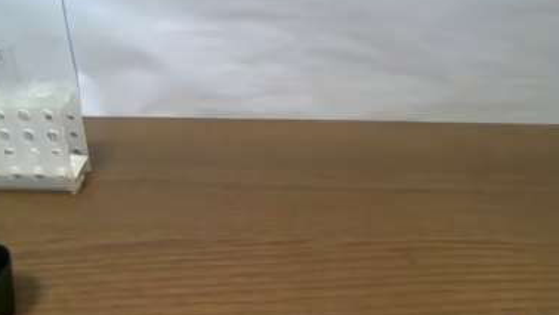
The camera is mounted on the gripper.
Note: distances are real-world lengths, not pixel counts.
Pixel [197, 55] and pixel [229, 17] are 0.061 m apart.
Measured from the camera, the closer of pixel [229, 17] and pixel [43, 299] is pixel [43, 299].
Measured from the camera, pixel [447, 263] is 0.398 m away.
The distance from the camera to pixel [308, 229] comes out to 0.431 m.
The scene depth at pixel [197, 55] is 0.603 m.
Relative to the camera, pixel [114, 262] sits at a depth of 0.375 m.
